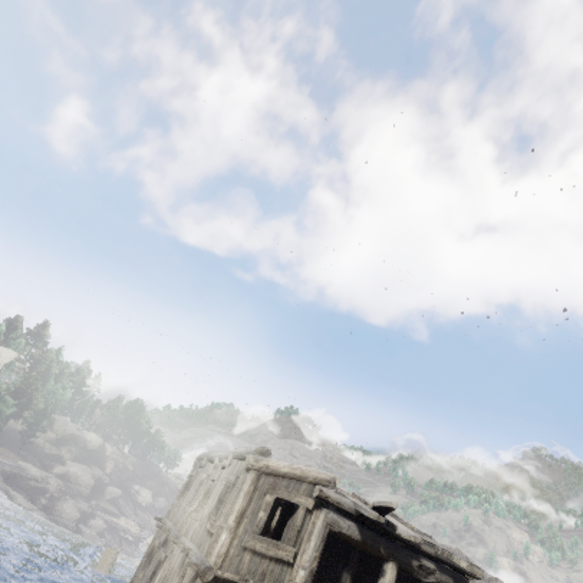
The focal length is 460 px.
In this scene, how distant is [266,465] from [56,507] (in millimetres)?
62933

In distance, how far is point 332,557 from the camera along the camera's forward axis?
13.4m

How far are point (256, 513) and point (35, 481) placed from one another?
7917 cm

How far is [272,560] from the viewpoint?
434 inches

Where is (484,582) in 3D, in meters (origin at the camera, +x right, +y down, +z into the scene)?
(17.37, 26.48, 41.29)

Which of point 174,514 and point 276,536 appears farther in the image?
point 174,514

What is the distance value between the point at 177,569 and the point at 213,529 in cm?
247

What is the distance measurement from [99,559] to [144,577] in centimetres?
3308

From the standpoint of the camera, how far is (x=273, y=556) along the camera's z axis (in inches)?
432

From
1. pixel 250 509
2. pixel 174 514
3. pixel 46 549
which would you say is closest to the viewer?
pixel 250 509

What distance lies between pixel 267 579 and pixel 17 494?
60505 mm

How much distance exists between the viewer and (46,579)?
32.0m

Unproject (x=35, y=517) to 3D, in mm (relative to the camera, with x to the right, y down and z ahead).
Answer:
(-29046, 25742, 50359)

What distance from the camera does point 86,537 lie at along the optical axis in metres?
53.3

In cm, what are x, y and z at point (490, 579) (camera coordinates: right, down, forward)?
(1774, 2601, 4097)

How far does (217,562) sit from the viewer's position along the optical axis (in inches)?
412

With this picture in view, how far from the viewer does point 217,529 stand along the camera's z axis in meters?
11.2

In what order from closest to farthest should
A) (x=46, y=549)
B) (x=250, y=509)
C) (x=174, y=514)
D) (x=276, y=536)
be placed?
1. (x=250, y=509)
2. (x=276, y=536)
3. (x=174, y=514)
4. (x=46, y=549)

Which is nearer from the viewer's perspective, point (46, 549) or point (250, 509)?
point (250, 509)

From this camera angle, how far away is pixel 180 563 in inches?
491

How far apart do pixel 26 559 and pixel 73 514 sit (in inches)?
1249

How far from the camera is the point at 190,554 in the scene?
11.7 meters
